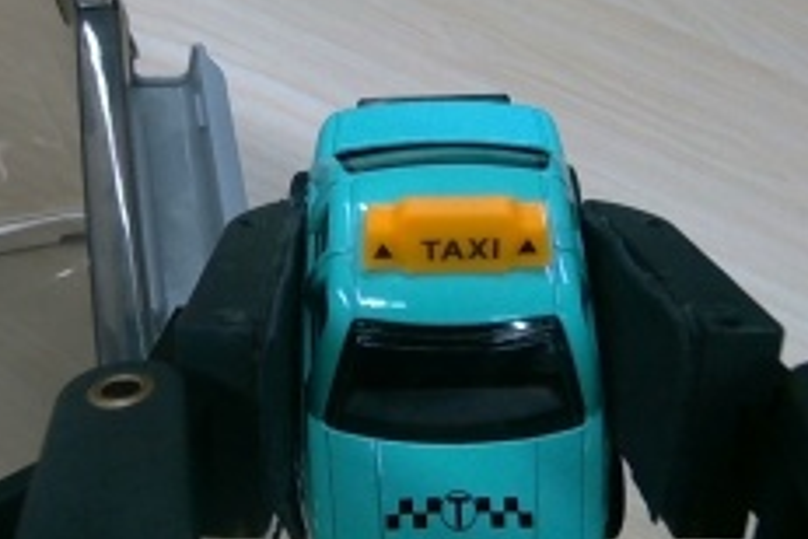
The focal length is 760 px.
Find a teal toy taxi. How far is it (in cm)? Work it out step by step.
Position in the image: (456, 463)
Edges: (306, 353), (596, 353)
Span in the image = 596 - 306 = 290 px
Physical span ≈ 3.1 cm
Depth = focal length * physical span / span in the image = 760 * 3.1 / 290 = 8.1 cm
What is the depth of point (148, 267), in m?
0.159
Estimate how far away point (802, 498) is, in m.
0.060
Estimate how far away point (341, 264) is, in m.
0.084
